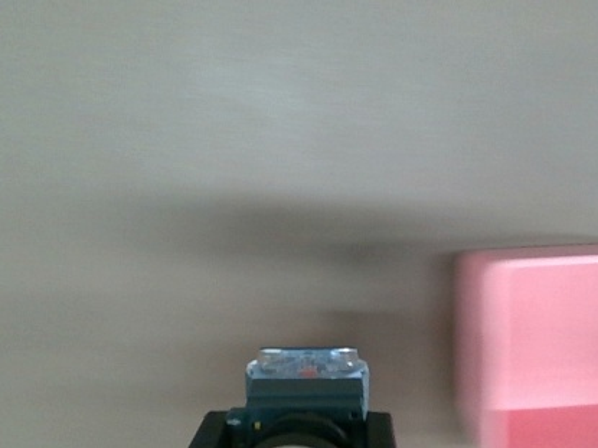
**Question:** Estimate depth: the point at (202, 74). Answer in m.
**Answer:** 0.289

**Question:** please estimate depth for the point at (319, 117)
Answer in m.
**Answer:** 0.291

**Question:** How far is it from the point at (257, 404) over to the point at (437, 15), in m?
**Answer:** 0.219

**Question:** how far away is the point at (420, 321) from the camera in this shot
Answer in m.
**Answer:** 0.302

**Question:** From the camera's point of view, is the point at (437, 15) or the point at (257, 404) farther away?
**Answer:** point at (437, 15)

